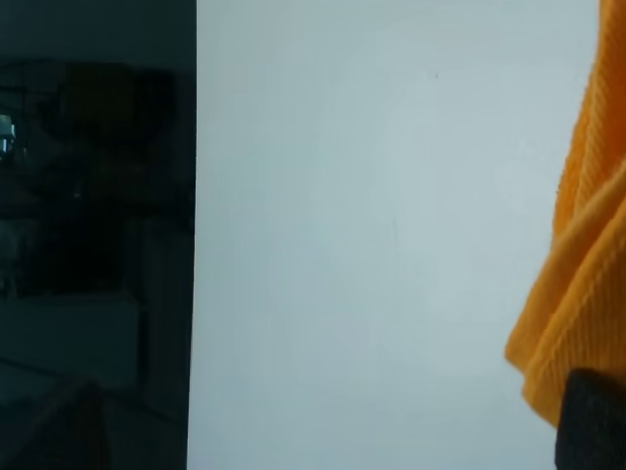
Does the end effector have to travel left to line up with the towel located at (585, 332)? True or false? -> False.
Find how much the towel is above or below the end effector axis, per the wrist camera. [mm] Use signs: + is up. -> 17
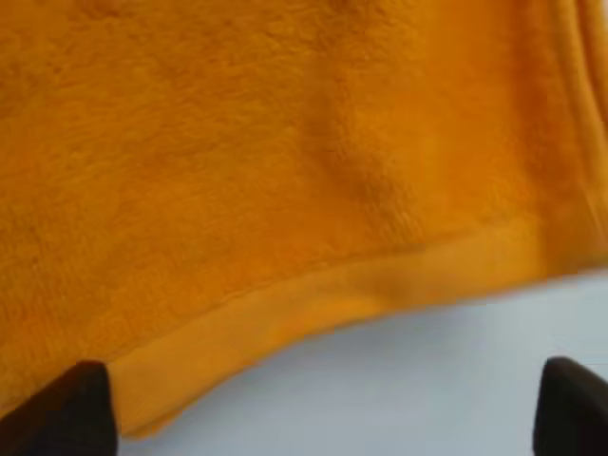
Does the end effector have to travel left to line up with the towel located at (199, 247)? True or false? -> True.
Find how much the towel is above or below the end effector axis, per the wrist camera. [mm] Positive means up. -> 16
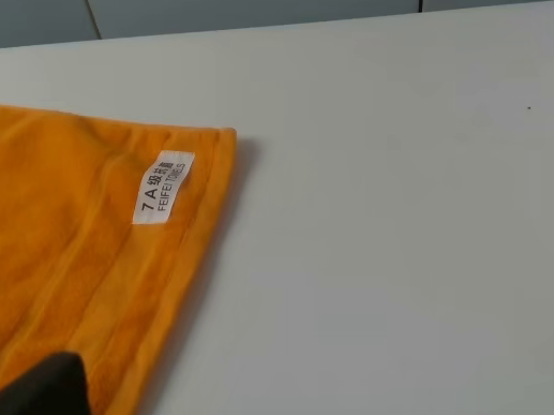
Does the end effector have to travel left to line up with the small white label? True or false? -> True.
